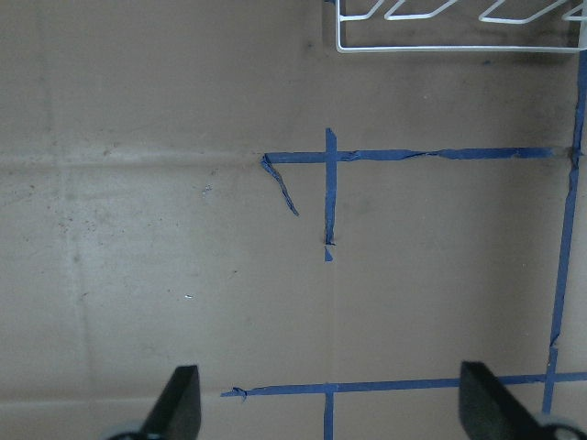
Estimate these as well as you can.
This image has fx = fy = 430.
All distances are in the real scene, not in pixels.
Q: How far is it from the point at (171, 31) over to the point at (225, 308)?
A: It's about 263 millimeters.
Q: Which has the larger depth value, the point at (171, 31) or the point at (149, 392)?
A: The point at (149, 392).
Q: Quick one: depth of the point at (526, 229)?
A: Roughly 427 millimeters from the viewpoint.
